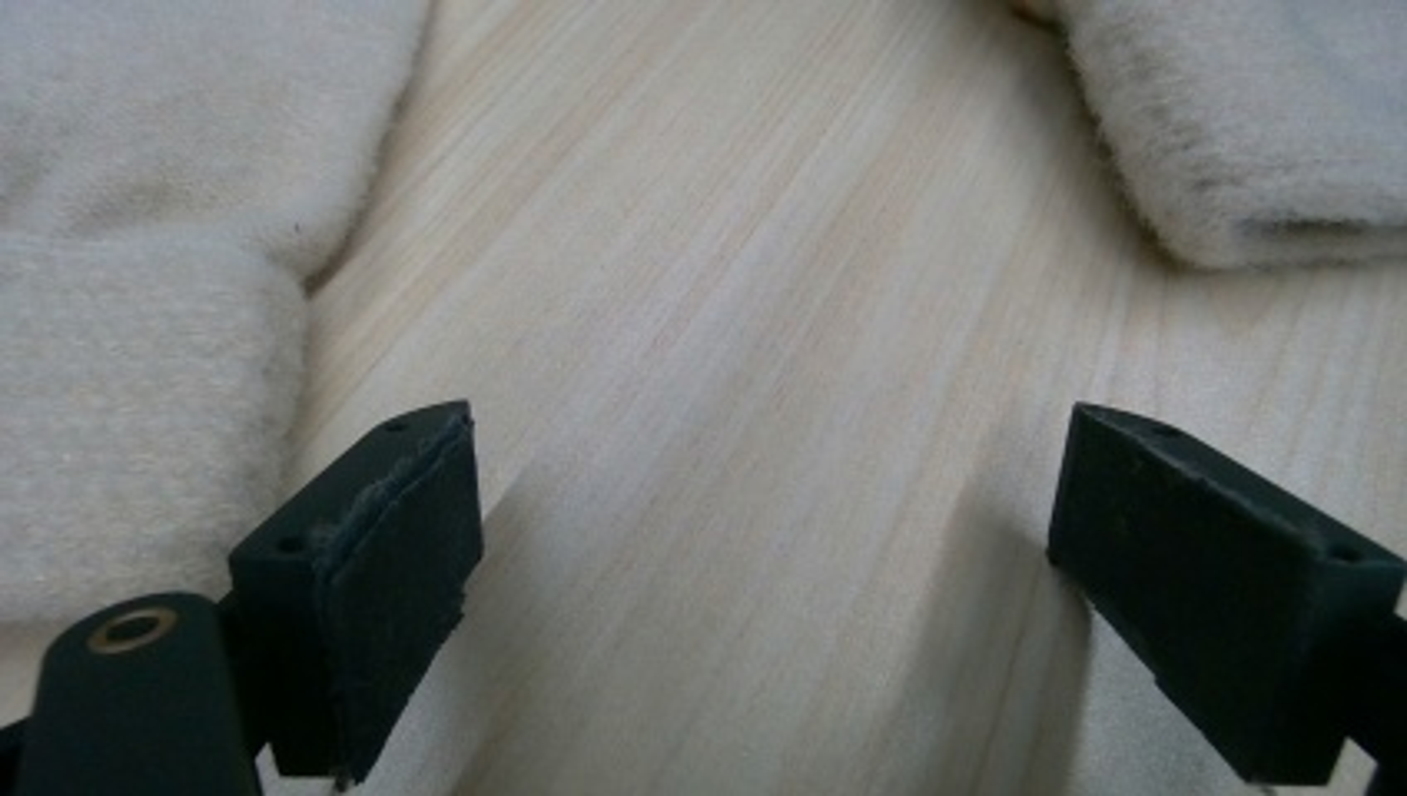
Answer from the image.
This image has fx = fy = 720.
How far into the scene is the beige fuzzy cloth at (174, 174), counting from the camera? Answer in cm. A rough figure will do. 14 centimetres
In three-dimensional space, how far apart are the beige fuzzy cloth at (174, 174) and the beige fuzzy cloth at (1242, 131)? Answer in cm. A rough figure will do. 19 centimetres
